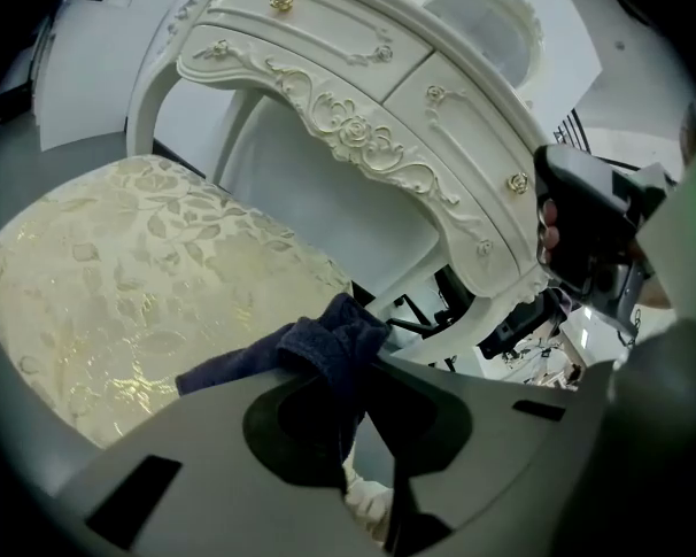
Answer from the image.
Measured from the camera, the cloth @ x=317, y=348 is 8.4 cm away.
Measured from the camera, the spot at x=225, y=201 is 15.6 cm away.
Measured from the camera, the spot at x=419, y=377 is 6.7 cm away.
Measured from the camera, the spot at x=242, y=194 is 66.1 cm away.
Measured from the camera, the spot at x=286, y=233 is 19.3 cm away.
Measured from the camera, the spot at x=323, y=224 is 70.1 cm away.
